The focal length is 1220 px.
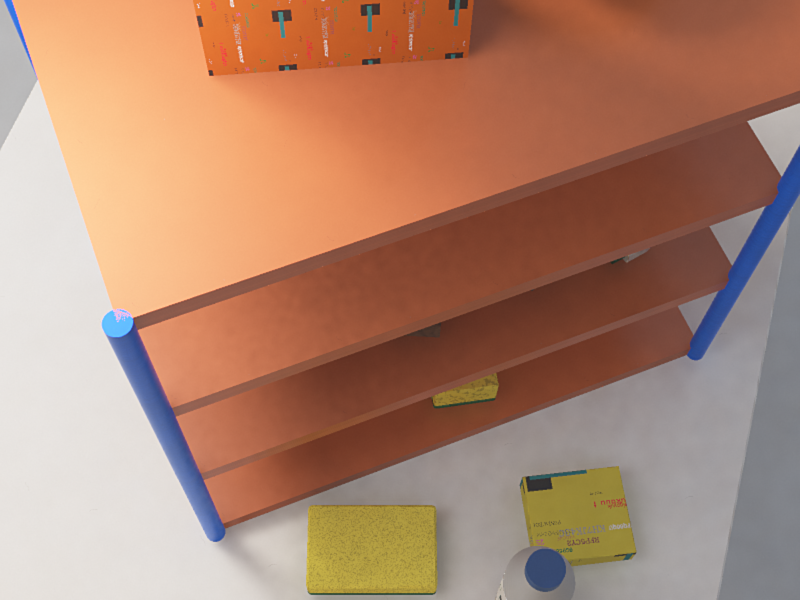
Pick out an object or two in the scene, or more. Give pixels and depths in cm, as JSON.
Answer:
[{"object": "box", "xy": [579, 515], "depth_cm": 104.4}, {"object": "sponge", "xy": [371, 550], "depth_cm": 102.7}]

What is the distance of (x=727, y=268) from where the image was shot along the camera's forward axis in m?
1.00

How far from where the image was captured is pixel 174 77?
742 mm

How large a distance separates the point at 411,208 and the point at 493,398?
0.42 metres

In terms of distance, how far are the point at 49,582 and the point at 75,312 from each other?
0.26 meters

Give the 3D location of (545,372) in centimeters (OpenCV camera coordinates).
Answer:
(13.3, 6.6, 111.1)

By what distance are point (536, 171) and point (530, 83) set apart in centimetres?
6.3

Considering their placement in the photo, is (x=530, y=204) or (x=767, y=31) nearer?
(x=767, y=31)

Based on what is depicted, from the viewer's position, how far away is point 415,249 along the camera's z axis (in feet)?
2.79

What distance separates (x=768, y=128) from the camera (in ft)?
4.10

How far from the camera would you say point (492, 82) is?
2.437 ft

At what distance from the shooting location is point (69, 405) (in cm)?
111.0

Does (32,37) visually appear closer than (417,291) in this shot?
Yes

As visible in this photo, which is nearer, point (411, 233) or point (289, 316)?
point (411, 233)

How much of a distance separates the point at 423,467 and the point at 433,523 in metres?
0.07

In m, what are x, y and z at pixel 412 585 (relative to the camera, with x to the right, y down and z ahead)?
(0.010, 0.238, 1.014)

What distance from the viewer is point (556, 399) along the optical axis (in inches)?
43.43

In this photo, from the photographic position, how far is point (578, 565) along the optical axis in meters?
1.05
